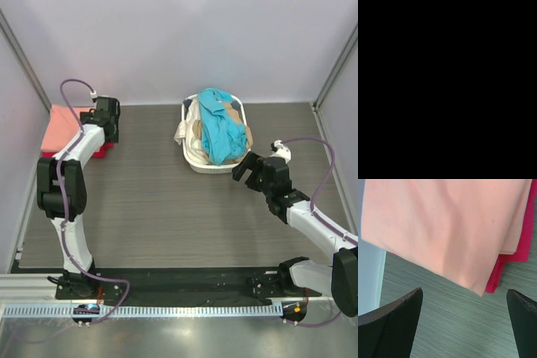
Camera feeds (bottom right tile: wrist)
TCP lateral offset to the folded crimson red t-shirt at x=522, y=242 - 7 cm right.
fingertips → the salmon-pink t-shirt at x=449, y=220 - 10 cm.
